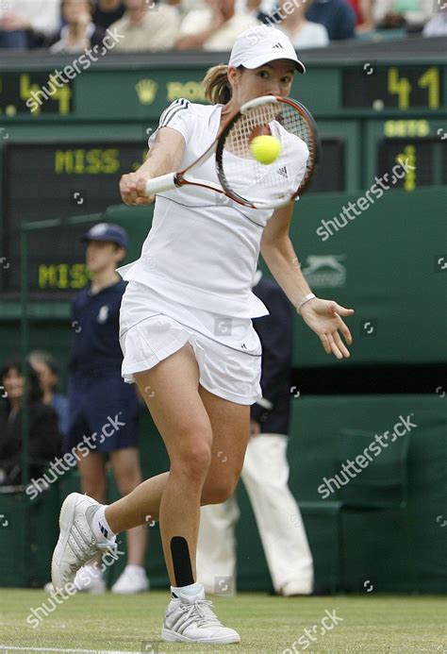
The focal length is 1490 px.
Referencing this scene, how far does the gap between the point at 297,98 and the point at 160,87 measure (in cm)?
91

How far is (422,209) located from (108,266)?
73.7 inches

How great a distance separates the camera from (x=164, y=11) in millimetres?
11367

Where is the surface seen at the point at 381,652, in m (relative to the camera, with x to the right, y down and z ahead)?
(0.47, 0.98, 4.49)

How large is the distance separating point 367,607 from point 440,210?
236 cm

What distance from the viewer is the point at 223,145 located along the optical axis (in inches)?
185

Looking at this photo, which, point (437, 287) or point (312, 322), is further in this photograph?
point (437, 287)

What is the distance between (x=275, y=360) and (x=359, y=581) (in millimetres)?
1472

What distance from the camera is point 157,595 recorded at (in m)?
8.59

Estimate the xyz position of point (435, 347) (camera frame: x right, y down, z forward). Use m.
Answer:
(1.23, 0.12, 8.66)

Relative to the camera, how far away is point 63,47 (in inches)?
449

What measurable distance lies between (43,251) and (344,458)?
8.61 feet

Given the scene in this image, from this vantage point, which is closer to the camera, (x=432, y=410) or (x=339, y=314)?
(x=339, y=314)

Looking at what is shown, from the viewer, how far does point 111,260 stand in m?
8.80

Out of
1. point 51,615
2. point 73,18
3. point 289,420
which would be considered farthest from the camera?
point 73,18

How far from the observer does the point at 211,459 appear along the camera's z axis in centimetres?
494

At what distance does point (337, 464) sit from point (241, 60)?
13.8 feet

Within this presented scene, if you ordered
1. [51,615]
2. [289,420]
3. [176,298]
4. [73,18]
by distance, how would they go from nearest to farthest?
[176,298] → [51,615] → [289,420] → [73,18]

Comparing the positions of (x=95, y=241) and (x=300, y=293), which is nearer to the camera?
(x=300, y=293)

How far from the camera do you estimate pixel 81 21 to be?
37.3 feet

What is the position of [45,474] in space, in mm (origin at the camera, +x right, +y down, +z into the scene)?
(-1119, 926, 9406)

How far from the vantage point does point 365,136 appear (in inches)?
381

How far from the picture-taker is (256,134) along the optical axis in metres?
4.86
